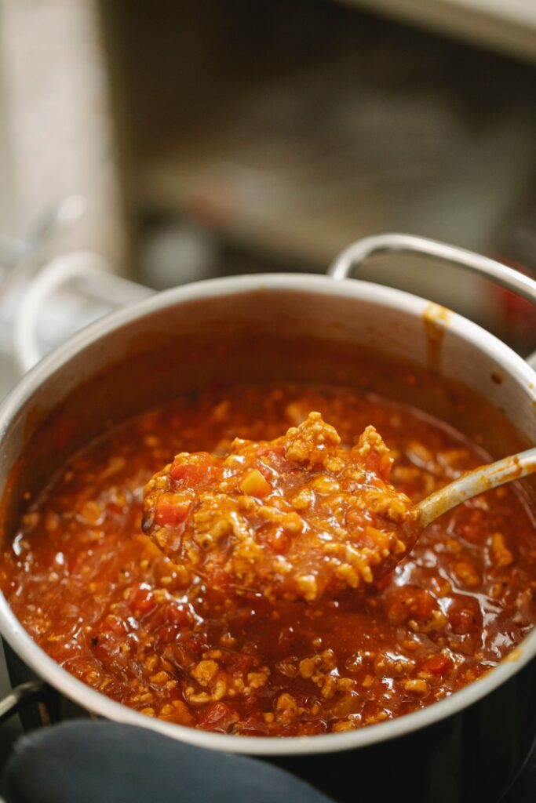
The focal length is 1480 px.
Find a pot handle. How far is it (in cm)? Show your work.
Position in the image: (58, 278)
Opposite edges: (12, 333), (111, 272)
Span in the image = sqrt((111 - 12)**2 + (333 - 272)**2) = 116 px
Physical span ~ 5.5 cm
Depth = focal length * physical span / span in the image = 1480 * 5.5 / 116 = 70.2 cm
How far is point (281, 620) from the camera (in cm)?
56.5
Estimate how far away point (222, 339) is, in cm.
64.3
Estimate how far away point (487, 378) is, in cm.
59.7
